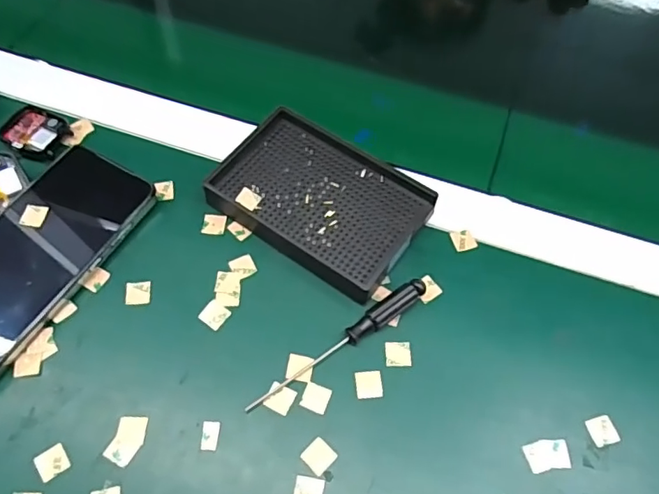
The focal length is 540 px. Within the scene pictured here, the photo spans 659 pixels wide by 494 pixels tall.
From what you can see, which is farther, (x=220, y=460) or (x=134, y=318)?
(x=134, y=318)

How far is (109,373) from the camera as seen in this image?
0.325 m

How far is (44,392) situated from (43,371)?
0.041 feet

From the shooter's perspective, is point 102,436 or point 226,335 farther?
point 226,335

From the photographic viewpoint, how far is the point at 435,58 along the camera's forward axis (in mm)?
1144

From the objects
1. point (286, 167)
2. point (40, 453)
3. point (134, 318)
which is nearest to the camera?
point (40, 453)

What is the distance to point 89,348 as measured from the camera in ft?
1.091

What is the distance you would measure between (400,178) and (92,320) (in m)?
0.224

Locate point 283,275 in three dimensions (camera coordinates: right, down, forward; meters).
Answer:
(-0.031, 0.019, 0.359)

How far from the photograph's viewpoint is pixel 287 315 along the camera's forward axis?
34.6 centimetres

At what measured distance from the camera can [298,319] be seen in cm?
34.4

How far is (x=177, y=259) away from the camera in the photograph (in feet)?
1.197

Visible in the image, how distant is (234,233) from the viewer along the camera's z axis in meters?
0.374

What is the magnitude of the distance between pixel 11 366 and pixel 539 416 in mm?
317

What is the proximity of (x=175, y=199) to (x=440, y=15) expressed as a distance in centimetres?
88.6

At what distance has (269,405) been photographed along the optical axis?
1.044ft

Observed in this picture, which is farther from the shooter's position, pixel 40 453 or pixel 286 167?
pixel 286 167

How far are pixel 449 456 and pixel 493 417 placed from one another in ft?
0.118

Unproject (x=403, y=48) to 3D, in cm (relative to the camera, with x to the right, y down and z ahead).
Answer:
(15.6, -42.0, 114.3)

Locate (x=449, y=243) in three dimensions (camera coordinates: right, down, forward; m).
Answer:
(0.083, -0.003, 0.376)

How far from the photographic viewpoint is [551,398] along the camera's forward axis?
0.328 meters

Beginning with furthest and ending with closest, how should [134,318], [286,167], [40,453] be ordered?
[286,167]
[134,318]
[40,453]
